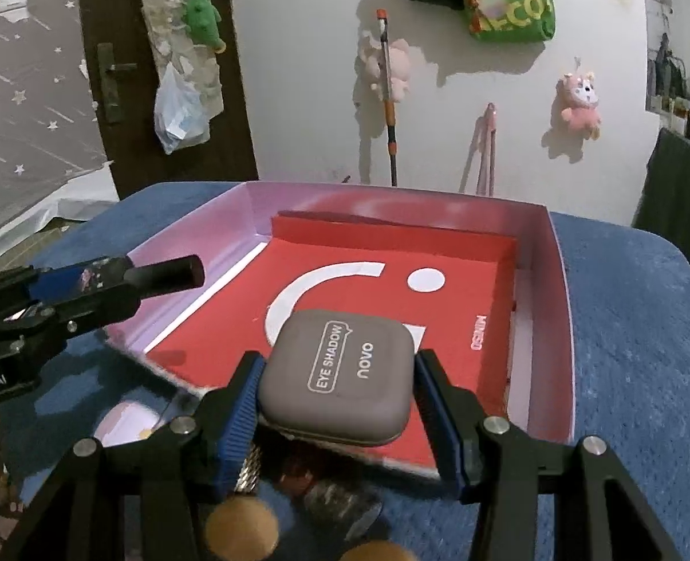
The z-distance from the camera to the grey eye shadow case @ x=339, y=376 is 102 mm.
The segment joining pixel x=450, y=227 and the grey eye shadow case @ x=339, y=376 has a length of 239 mm.
Depth-wise, of pixel x=157, y=328 and pixel x=516, y=377, the nearer is pixel x=516, y=377.
The image puts pixel x=475, y=34 at a depth of 906 mm.
Between pixel x=323, y=447 and pixel x=475, y=34, the distance is 1257 mm.
Seen from the camera, pixel x=323, y=447 lies at a depth of 151 mm.
